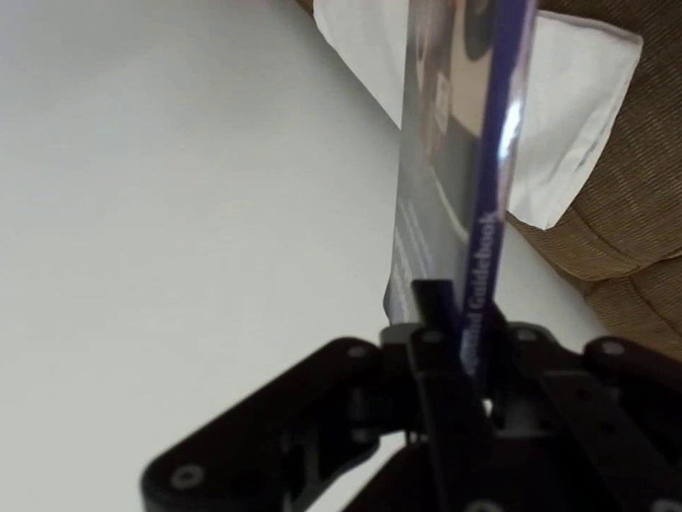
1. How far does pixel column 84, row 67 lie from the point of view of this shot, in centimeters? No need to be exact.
approximately 49 centimeters
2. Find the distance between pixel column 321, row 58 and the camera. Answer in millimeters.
approximately 557 millimeters
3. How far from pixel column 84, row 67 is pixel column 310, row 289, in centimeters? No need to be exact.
approximately 31 centimeters
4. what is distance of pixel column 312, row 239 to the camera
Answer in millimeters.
approximately 562 millimeters
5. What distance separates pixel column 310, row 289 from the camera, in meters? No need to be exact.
approximately 0.56 meters
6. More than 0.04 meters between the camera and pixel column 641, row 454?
yes
